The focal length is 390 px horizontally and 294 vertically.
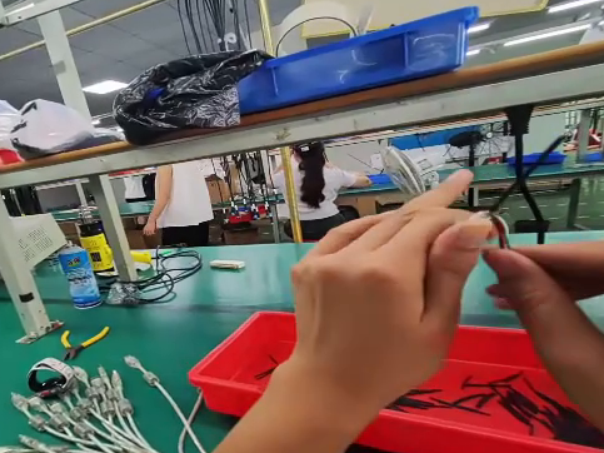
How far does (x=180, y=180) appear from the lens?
8.549 feet

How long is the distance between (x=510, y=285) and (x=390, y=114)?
37.6 cm

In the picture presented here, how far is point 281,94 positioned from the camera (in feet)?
1.593

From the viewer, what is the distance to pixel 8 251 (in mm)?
606

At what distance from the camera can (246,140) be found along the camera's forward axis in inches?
20.79

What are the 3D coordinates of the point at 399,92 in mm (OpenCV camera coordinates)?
(95, -189, 494)

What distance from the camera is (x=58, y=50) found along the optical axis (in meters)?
0.843

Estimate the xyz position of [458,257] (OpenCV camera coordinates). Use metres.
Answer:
(0.056, 0.017, 0.177)

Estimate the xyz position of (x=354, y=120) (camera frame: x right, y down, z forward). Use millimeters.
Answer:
(53, -161, 510)

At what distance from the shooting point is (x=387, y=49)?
1.513 feet

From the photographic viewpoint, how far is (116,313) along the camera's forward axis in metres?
0.913

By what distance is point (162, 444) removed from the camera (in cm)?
37.6

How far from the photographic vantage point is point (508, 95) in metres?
0.494
